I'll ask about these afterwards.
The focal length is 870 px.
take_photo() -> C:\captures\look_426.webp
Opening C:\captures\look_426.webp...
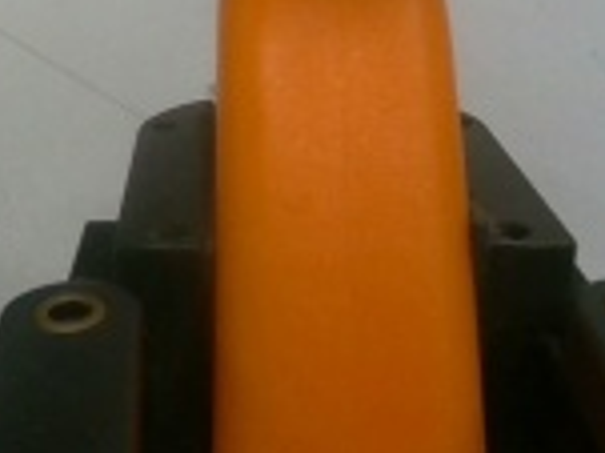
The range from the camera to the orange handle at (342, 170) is 8.0 cm.
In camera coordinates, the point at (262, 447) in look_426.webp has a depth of 7.4 cm.
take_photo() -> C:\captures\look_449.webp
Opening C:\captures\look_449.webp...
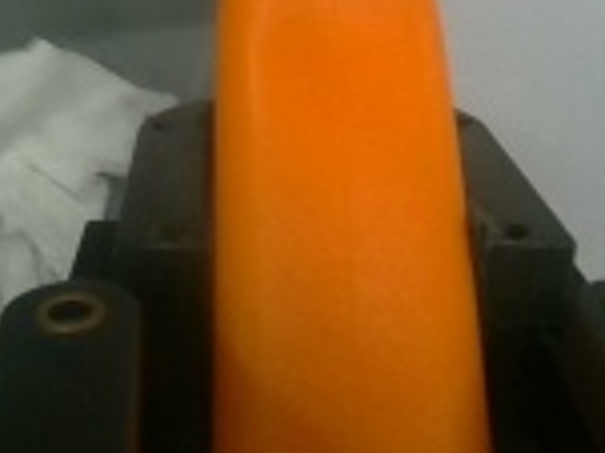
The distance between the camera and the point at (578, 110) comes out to 16.6 cm.
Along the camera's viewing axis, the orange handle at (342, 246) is 7.8 cm out.
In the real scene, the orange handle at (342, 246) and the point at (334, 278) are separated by 0.3 cm, point to point.
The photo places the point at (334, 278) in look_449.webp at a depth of 7.7 cm.
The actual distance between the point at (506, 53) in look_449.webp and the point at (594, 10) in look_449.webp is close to 2.0 cm.
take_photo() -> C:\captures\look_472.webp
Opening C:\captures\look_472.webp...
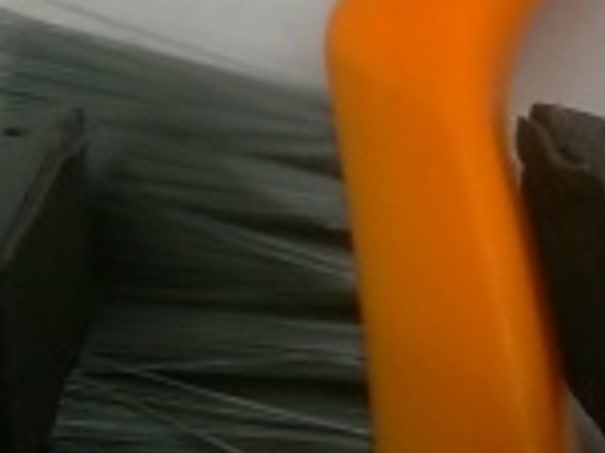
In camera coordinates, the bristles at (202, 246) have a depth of 10.1 cm.
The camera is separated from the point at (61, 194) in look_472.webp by 8.5 cm.
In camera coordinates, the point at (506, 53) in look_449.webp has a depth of 17.2 cm.
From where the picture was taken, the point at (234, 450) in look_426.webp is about 7.5 cm away.
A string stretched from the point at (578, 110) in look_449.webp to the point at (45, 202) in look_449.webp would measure 10.1 cm.
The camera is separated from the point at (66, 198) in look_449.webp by 16.1 cm.
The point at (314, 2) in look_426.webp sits 8.5 cm from the camera.
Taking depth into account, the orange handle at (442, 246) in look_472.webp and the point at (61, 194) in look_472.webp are 3.8 cm apart.
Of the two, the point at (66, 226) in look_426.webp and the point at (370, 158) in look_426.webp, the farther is the point at (66, 226) in look_426.webp.
